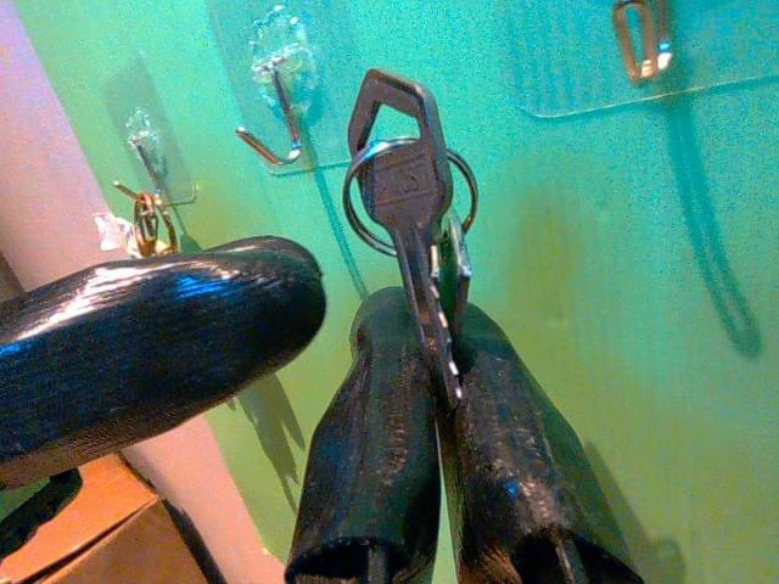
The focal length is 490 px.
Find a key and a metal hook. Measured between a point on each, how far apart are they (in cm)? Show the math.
Key: pixel (407, 181), depth ≈ 7.6 cm
Metal hook: pixel (296, 149), depth ≈ 14.8 cm
Gap across the image ≈ 4.0 cm
Depth gap = 14.8 - 7.6 = 7.2 cm
Total distance = √(gap across the image² + depth gap²) = √(4.0² + 7.2²) = 8.2 cm
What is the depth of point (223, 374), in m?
0.082
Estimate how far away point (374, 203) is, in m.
0.079
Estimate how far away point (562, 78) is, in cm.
9.3
